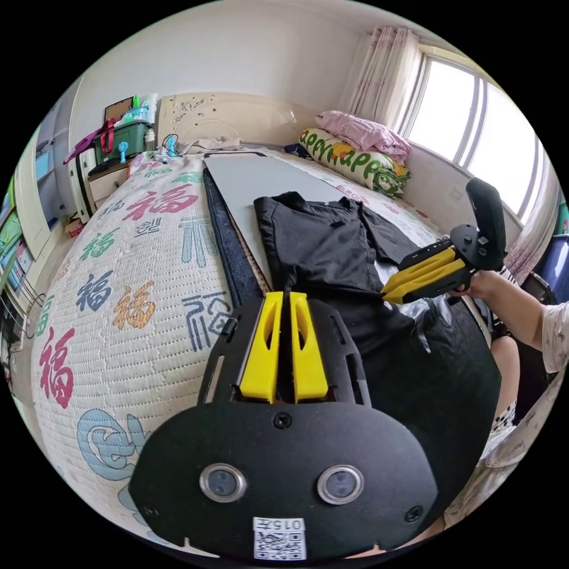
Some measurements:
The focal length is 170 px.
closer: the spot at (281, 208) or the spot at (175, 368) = spot at (175, 368)
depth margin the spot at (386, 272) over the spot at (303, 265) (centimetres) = 6.0
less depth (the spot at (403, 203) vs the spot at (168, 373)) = spot at (168, 373)
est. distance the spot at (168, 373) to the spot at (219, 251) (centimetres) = 22.2
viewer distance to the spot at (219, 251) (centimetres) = 29.5
